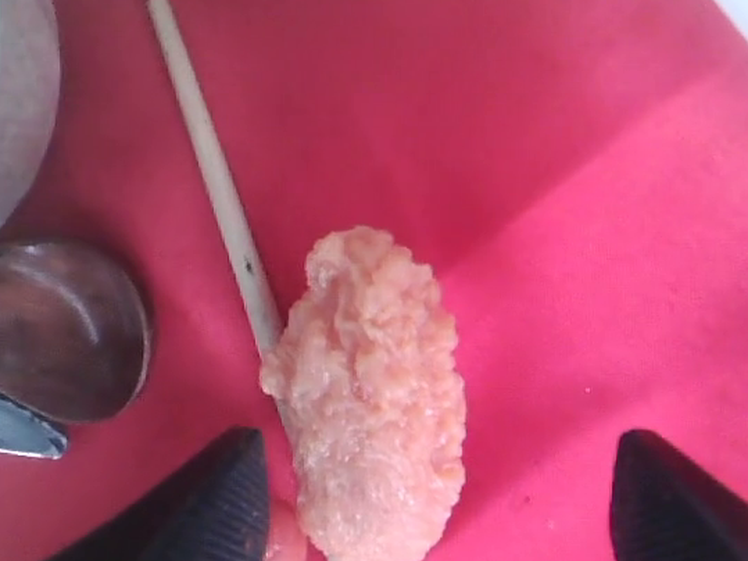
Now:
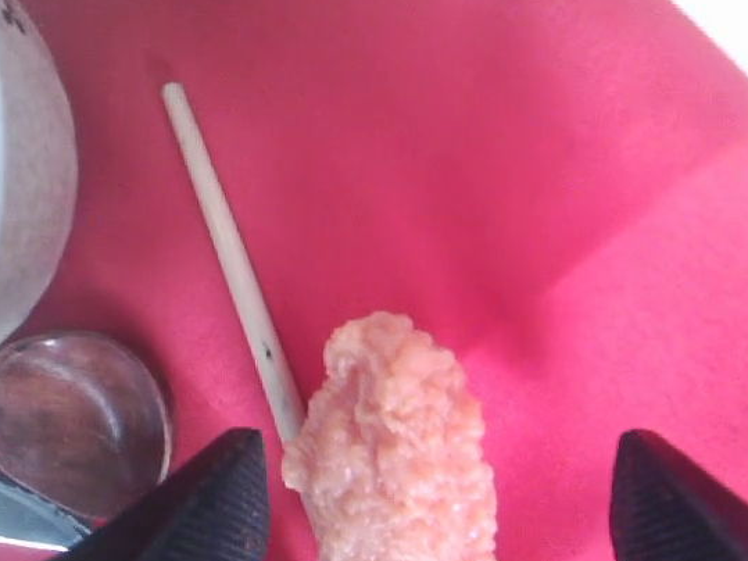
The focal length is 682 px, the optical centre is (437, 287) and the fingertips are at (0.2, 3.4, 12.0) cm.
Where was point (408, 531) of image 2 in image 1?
[382, 431]
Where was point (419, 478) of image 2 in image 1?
[395, 382]
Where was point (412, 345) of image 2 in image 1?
[392, 258]
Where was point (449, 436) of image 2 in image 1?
[424, 345]
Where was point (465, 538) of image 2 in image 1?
[435, 442]
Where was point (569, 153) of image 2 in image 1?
[550, 79]
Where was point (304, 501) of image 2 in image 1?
[281, 408]
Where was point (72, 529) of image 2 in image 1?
[47, 438]
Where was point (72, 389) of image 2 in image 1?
[51, 297]
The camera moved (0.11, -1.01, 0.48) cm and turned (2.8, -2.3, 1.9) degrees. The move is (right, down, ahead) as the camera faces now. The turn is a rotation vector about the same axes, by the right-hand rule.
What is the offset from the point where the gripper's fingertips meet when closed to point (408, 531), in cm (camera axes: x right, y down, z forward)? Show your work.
Match in image 1: (382, 431)
Lens distortion: small
Without the rotation = (382, 431) rotated by (-2.8, 2.3, -1.9) degrees = (414, 467)
Parallax in y = 467 - 531 = -64 px
Pixels from centre = 467 - 287 = 180 px
Depth = (focal length * move down - pixels from centre * move ahead) / parallax = (682 * (-1.01) - 180 * 0.48) / (-64) = (-688.82 - 86.4) / (-64) = -775.22 / (-64) = 12.1 cm
Right of the camera = (x - centre x) * depth / focal length = (408 - 437) * 12.1 / 682 = -0.5 cm
Down from the camera = (y - centre y) * depth / focal length = (531 - 287) * 12.1 / 682 = 4.3 cm
From the fingertips = (right, down, depth) - fingertips = (-0.5, 4.3, 12.1) - (0.2, 3.4, 12.0) = (-0.7, 0.9, 0.1) cm
Between the fingers? yes
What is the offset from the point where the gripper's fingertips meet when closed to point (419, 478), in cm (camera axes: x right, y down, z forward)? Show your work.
Match in image 1: (395, 382)
Lens distortion: small
Without the rotation = (395, 382) rotated by (-2.8, 2.3, -1.9) degrees = (426, 417)
Parallax in y = 417 - 478 = -61 px
Pixels from centre = 417 - 287 = 130 px
Depth = (focal length * move down - pixels from centre * move ahead) / parallax = (682 * (-1.01) - 130 * 0.48) / (-61) = (-688.82 - 62.4) / (-61) = -751.22 / (-61) = 12.3 cm
Right of the camera = (x - centre x) * depth / focal length = (419 - 437) * 12.3 / 682 = -0.3 cm
Down from the camera = (y - centre y) * depth / focal length = (478 - 287) * 12.3 / 682 = 3.4 cm
From the fingertips = (right, down, depth) - fingertips = (-0.3, 3.4, 12.3) - (0.2, 3.4, 12.0) = (-0.5, 0.0, 0.3) cm
Between the fingers? yes
